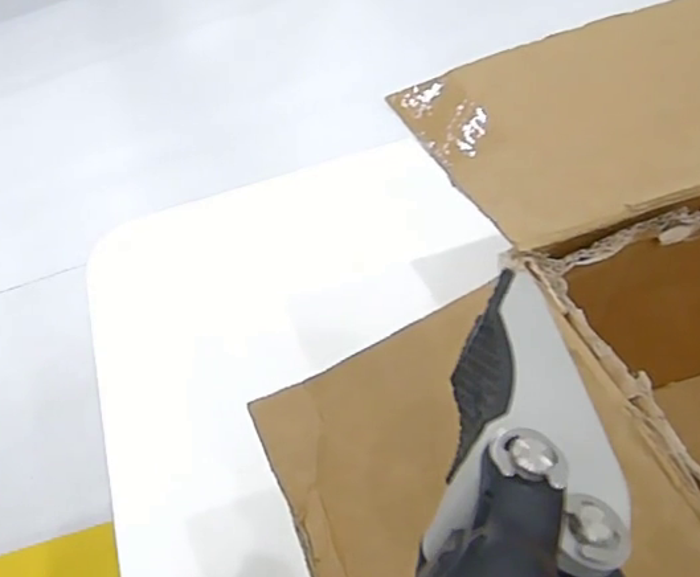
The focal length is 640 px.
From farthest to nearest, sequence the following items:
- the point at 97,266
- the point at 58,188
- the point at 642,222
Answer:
the point at 58,188
the point at 97,266
the point at 642,222

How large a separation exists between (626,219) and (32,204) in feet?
5.001

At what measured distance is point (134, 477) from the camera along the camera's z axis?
0.367 m

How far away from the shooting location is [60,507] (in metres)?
1.053

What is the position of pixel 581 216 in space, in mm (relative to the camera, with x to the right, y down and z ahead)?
(84, -28, 266)

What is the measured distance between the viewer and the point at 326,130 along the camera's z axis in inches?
63.07

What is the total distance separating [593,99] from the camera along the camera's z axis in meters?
0.308

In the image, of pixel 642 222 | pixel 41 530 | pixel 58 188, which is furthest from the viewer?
pixel 58 188

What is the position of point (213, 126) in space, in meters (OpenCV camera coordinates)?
(-0.345, -0.425, 1.629)

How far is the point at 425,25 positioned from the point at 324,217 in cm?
154.0

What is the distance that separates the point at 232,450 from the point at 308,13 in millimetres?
1817

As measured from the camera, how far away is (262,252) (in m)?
0.476

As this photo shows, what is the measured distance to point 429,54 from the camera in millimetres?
1771

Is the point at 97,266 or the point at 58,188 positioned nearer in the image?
the point at 97,266

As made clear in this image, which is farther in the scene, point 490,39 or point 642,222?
point 490,39

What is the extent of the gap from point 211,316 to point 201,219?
9.6cm

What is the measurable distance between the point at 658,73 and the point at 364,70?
150.5 centimetres

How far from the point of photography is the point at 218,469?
374mm

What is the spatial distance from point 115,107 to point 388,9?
2.796ft

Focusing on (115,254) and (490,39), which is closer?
(115,254)

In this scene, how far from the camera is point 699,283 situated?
328 mm

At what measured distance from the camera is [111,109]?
5.587 ft

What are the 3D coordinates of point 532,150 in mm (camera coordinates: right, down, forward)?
(74, -58, 290)
